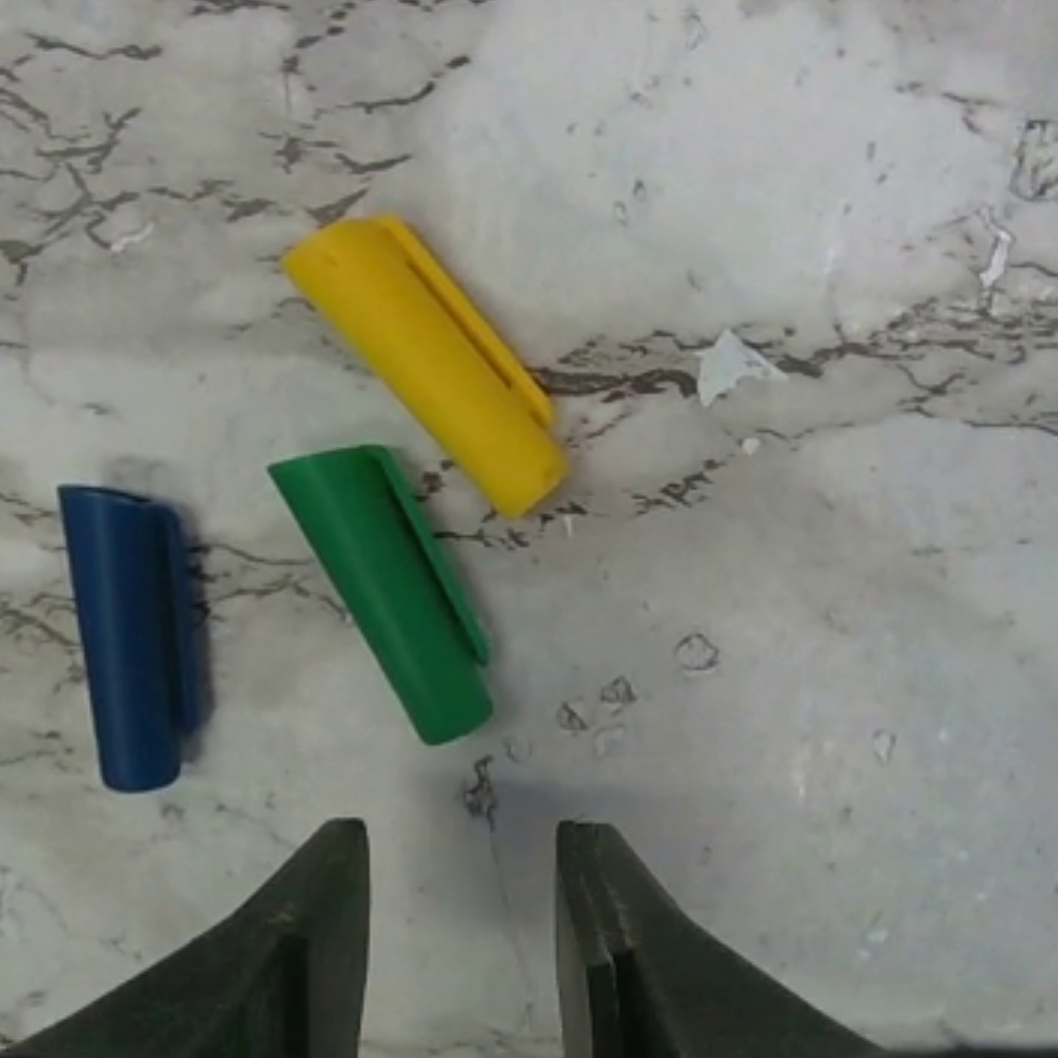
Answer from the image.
[request] With the blue cap at (121, 539) as the goal, is the required motion of the green cap at (362, 518) to the left or to the right in the image?
[reply] left
[request] Hey, quick question: would the blue cap at (121, 539) be too wide for the gripper if the fingers open to 2.6 centimeters?
[reply] no
[request] Is the green cap at (362, 518) less than 3 centimeters wide?
[reply] yes
